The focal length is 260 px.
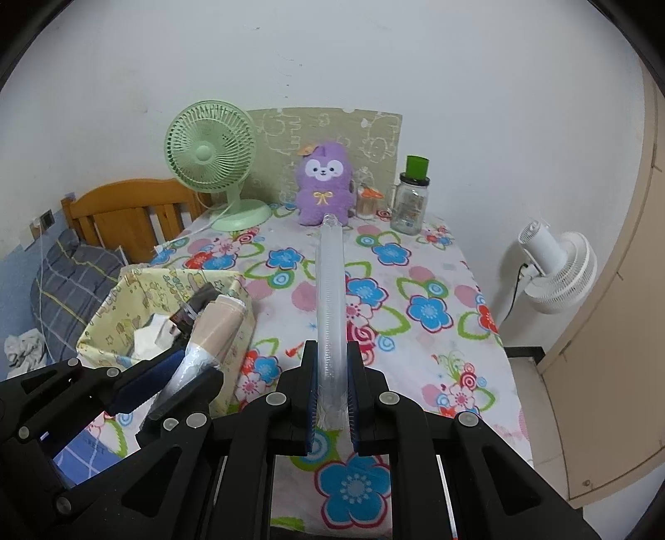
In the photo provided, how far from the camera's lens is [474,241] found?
0.73 m

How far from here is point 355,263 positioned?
0.49 metres

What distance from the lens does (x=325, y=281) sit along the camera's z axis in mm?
121

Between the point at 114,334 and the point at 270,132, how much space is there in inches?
24.00

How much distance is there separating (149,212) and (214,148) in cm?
55.6

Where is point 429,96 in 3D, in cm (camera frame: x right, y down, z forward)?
(25.5, -48.4, 48.8)

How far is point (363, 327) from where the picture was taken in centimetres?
37.0

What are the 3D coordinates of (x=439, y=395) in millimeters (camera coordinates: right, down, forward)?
(137, 140, 281)

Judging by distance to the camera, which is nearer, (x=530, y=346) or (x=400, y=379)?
(x=400, y=379)

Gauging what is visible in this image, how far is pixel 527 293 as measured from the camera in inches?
24.27

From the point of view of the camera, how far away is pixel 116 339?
0.850ft

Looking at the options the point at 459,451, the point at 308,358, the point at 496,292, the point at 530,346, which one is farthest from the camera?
the point at 530,346

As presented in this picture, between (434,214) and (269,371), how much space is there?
2.100 ft

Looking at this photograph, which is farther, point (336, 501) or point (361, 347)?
point (361, 347)

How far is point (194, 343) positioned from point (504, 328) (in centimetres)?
126.1

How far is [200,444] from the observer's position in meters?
0.06

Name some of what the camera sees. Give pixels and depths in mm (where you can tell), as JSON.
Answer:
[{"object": "beige roll", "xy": [220, 324], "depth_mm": 128}, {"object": "yellow patterned box", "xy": [124, 299], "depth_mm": 282}, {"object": "white fan", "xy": [557, 266]}]

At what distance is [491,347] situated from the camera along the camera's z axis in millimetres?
335
